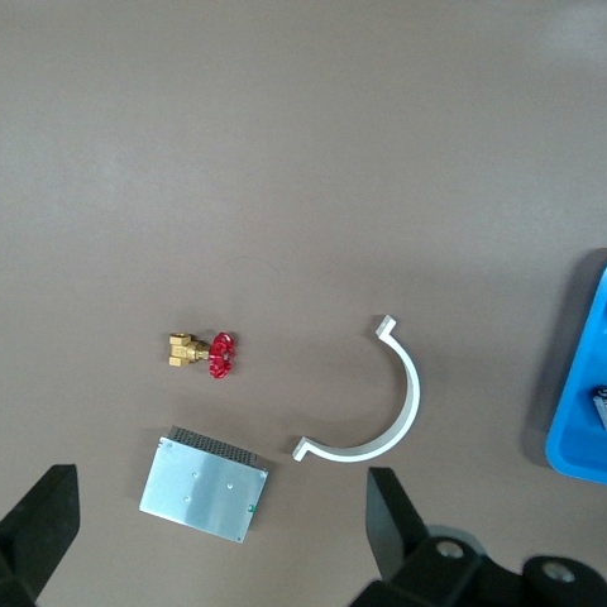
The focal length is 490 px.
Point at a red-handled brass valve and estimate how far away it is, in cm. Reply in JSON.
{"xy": [189, 350], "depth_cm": 55.4}
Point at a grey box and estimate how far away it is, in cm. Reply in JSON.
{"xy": [205, 483], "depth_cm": 56.5}
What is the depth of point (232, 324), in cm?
57.2
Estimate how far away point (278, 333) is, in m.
0.571
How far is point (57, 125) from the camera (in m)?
0.545
